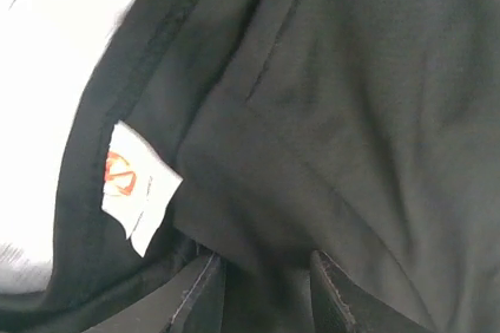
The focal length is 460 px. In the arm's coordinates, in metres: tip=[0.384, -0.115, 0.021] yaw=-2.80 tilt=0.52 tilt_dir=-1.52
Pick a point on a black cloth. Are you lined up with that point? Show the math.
Black cloth: pixel (341, 86)
Going straight down, the gripper lands at: (262, 256)
Offset right in the picture ≈ 0.022 m
Offset up in the picture ≈ 0.054 m
Picture right, in the arm's axes = (cos(yaw), sin(yaw)) = (cos(-2.80), sin(-2.80)) = (-0.942, -0.335)
Picture up, in the arm's axes = (-sin(yaw), cos(yaw)) = (0.335, -0.942)
Move = offset right × picture right + offset up × picture up = 0.022 × (-0.942, -0.335) + 0.054 × (0.335, -0.942) = (-0.003, -0.058) m
Goal = tip + move = (0.384, -0.115) + (-0.003, -0.058) = (0.381, -0.173) m
Length of the move = √((-0.003)² + (-0.058)²) = 0.058 m
Lined up (within 0.02 m)? 0.058 ≥ 0.02, so no
